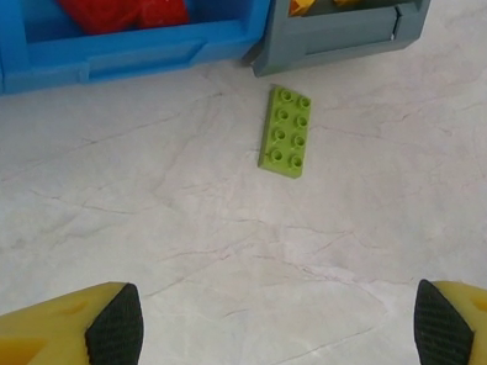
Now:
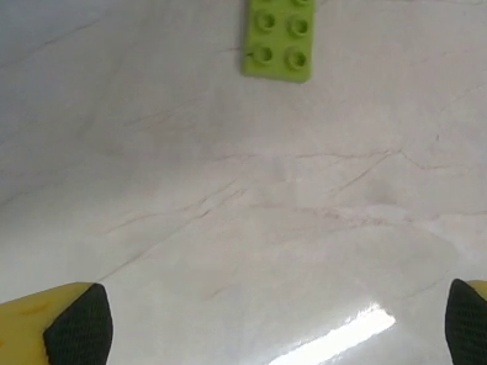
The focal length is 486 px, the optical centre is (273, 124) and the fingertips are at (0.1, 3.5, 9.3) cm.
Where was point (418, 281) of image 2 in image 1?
[359, 325]
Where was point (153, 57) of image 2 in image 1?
[204, 147]
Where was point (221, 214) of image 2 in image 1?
[237, 258]
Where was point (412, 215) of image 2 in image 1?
[357, 277]
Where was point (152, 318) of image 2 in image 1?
[184, 327]
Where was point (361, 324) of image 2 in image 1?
[321, 351]
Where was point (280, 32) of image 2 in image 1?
[287, 143]
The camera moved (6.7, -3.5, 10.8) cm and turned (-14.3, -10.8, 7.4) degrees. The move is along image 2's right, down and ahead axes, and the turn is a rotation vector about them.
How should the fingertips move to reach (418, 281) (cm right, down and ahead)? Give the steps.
Same point in image 1: (359, 325)
Lens distortion: small
Without the rotation = (359, 325) rotated by (14.3, 10.8, -7.4) degrees = (467, 183)
Parallax in y = 183 - 281 = -98 px
Pixels from centre = 183 - 124 = 59 px
Depth = (focal length × move down - pixels from centre × move ahead) / parallax = (486 × (-3.5) - 59 × 10.8) / (-98) = (-1701 - 637.2) / (-98) = -2338.2 / (-98) = 23.9 cm
Right of the camera = (x - centre x) × depth / focal length = (418 - 273) × 23.9 / 486 = 7.1 cm
Down from the camera = (y - centre y) × depth / focal length = (281 - 124) × 23.9 / 486 = 7.7 cm
From the fingertips = (right, down, depth) - fingertips = (7.1, 7.7, 23.9) - (0.1, 3.5, 9.3) = (7.0, 4.2, 14.6) cm
Would the fingertips close on that exact spot? no
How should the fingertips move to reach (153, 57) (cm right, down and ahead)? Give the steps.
Same point in image 1: (204, 147)
Lens distortion: small
Without the rotation = (204, 147) rotated by (14.3, 10.8, -7.4) degrees = (292, 28)
Parallax in x = 292 - 153 = 139 px
Pixels from centre = 292 - 273 = 19 px
Depth = (focal length × move right - pixels from centre × move ahead) / parallax = (486 × 6.7 - 19 × 10.8) / 139 = (3256.2 - 205.2) / 139 = 3051 / 139 = 21.9 cm
Right of the camera = (x - centre x) × depth / focal length = (153 - 273) × 21.9 / 486 = -5.4 cm
Down from the camera = (y - centre y) × depth / focal length = (57 - 124) × 21.9 / 486 = -3.0 cm
From the fingertips = (right, down, depth) - fingertips = (-5.4, -3.0, 21.9) - (0.1, 3.5, 9.3) = (-5.5, -6.5, 12.6) cm
Would the fingertips close on that exact spot? no
